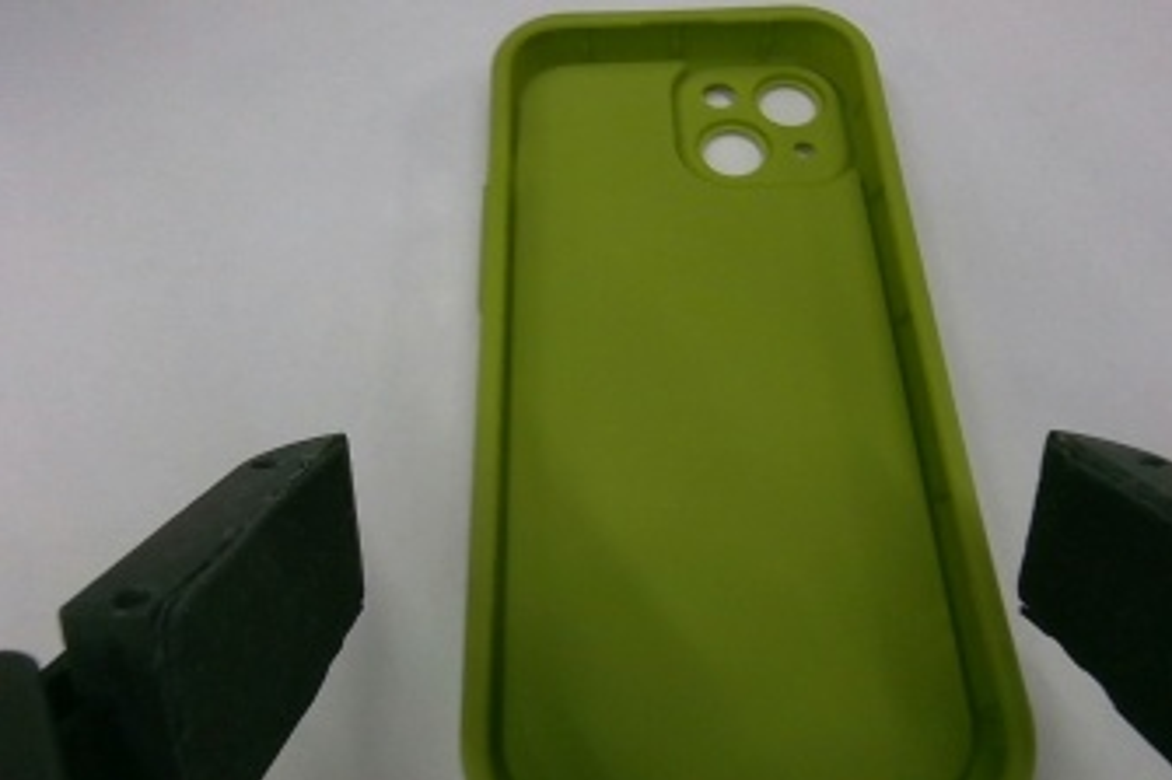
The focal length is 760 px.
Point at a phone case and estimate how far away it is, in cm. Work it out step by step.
Position in the image: (732, 421)
Edge pixels: (477, 423), (956, 423)
Size in pixels = 956 - 477 = 479 px
Real size ≈ 7.8 cm
Distance = focal length * real size / size in pixels = 760 * 7.8 / 479 = 12.4 cm
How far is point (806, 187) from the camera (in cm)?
15.1
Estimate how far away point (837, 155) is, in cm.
15.5
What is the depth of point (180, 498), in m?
0.126
